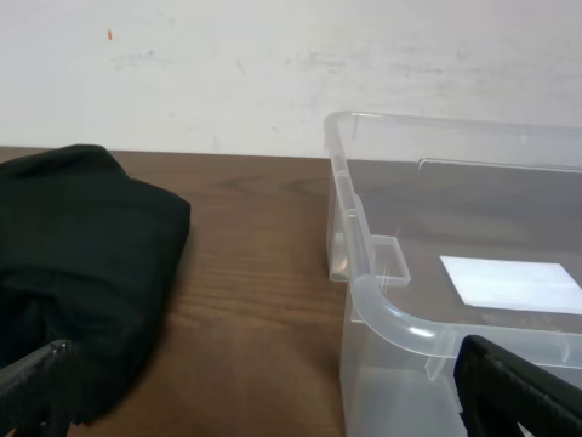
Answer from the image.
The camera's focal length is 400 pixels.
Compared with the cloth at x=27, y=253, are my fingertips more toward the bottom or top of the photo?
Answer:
Bottom
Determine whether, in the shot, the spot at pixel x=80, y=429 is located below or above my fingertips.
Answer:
Below
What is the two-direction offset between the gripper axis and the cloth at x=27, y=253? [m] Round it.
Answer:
Left 0.16 metres, down 0.07 metres
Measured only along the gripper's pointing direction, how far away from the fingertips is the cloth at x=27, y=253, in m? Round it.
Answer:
0.16 metres
